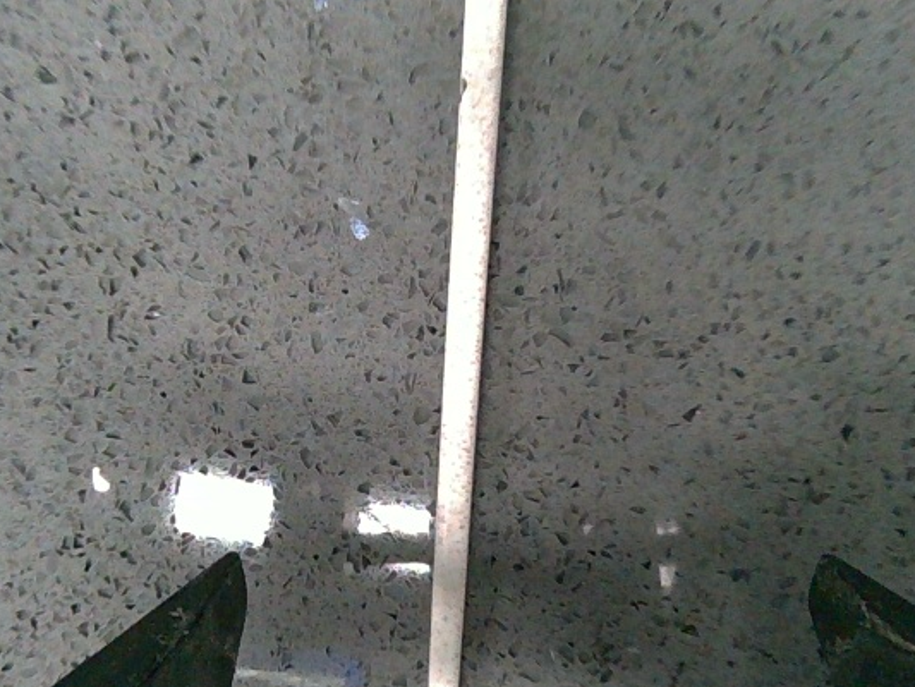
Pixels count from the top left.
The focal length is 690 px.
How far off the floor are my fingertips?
26 millimetres

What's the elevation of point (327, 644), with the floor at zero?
0 millimetres

